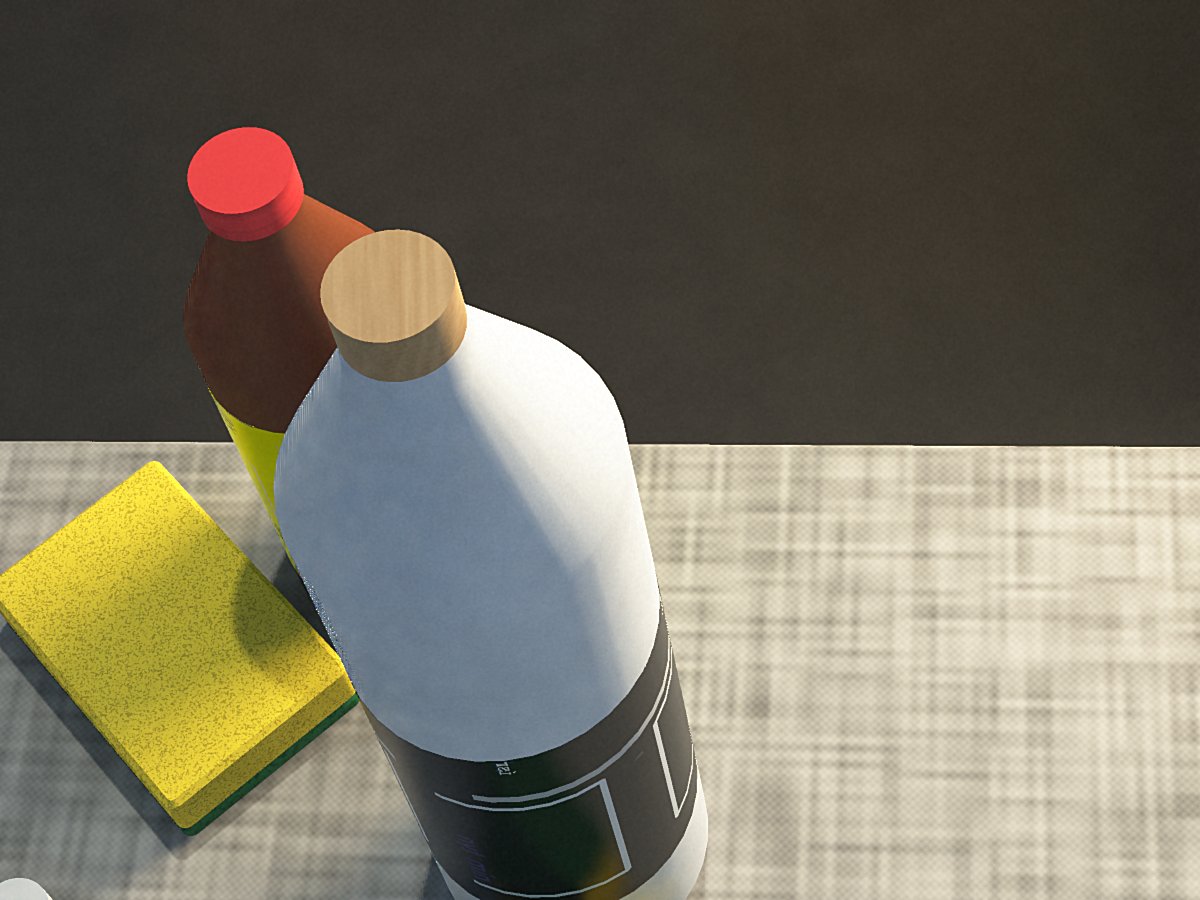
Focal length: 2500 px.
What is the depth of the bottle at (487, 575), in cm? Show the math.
Actual span ~ 8.6 cm
Opposite edges: (318, 612), (648, 540)
Span in pixels = sqrt((648 - 318)**2 + (612 - 540)**2) = 338 px
Distance from the camera = focal length * actual span / span in pixels = 2500 * 8.6 / 338 = 63.6 cm
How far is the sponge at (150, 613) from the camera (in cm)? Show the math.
Actual span ~ 11.6 cm
Opposite edges: (72, 520), (279, 767)
Span in pixels = sqrt((279 - 72)**2 + (767 - 520)**2) = 322 px
Distance from the camera = focal length * actual span / span in pixels = 2500 * 11.6 / 322 = 90.1 cm
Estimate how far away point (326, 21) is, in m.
2.060
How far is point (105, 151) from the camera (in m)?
2.017
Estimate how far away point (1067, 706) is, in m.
0.812
